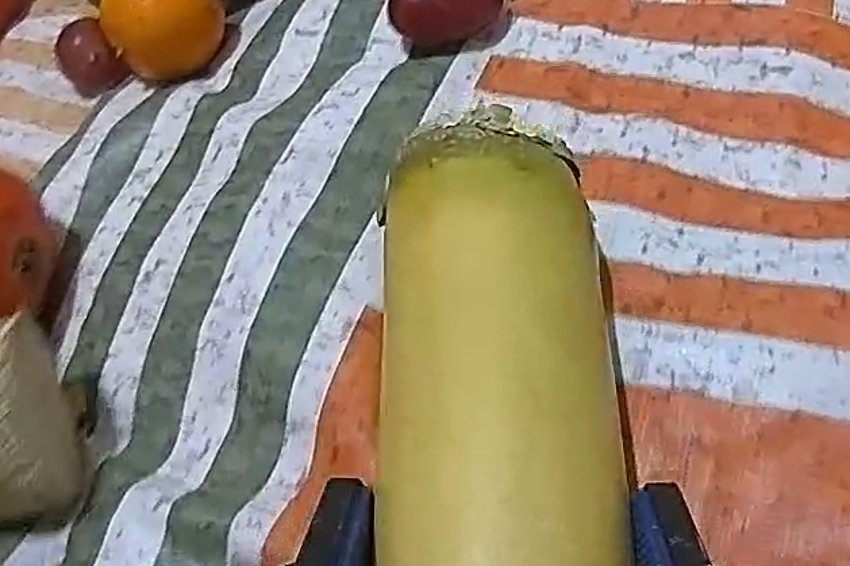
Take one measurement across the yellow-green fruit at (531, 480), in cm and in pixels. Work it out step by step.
Actual size ≈ 3.4 cm
Edge pixels: (378, 477), (628, 482)
Size in the image = √((628 − 378)² + (482 − 477)²) = 250 px
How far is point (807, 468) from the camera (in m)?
0.127
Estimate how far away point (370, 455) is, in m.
0.136
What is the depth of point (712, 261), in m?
0.150
